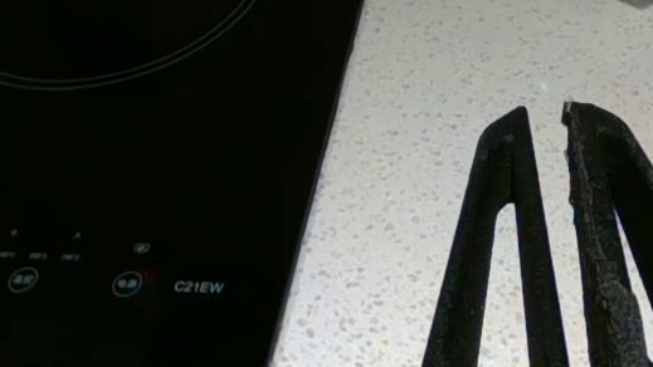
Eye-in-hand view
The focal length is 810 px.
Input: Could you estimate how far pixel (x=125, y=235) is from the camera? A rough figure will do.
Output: 389 millimetres
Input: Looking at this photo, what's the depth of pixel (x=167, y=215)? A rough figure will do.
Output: 391 millimetres
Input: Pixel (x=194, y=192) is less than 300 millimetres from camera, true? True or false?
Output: false
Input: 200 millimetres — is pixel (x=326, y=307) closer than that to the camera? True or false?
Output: false
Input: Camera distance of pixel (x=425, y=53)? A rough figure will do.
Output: 438 millimetres
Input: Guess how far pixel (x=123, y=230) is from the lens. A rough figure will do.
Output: 390 millimetres
